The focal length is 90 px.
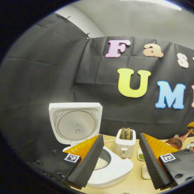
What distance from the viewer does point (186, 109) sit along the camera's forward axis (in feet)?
1.882

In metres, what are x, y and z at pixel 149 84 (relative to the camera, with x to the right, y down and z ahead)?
(0.560, -0.161, 0.792)

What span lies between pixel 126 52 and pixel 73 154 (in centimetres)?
115.8

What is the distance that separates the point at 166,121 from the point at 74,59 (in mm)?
1422

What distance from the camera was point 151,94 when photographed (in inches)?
30.73

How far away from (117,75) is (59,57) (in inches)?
28.33

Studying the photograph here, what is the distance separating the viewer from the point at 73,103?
1.272 feet

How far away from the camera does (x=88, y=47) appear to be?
1.087 meters

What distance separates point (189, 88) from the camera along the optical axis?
22.04 inches

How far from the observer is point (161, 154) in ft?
0.176

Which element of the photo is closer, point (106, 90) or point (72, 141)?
point (72, 141)

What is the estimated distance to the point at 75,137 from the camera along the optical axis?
423 mm

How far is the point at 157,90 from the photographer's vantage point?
753 millimetres

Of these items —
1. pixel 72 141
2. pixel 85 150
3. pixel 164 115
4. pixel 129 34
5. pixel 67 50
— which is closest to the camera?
pixel 85 150

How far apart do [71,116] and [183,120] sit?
114.2 cm

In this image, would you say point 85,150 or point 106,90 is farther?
point 106,90

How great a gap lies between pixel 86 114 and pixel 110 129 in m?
0.664

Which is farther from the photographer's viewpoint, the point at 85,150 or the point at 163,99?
the point at 163,99

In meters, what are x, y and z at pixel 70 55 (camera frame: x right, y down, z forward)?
(-0.370, -0.585, 0.940)

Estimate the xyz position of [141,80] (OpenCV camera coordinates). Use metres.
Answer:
(0.479, -0.208, 0.827)

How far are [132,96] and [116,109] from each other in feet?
0.783

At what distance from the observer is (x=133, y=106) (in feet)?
2.814

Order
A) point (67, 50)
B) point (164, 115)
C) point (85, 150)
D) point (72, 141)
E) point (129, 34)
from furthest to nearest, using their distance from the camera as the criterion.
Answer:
1. point (129, 34)
2. point (67, 50)
3. point (164, 115)
4. point (72, 141)
5. point (85, 150)
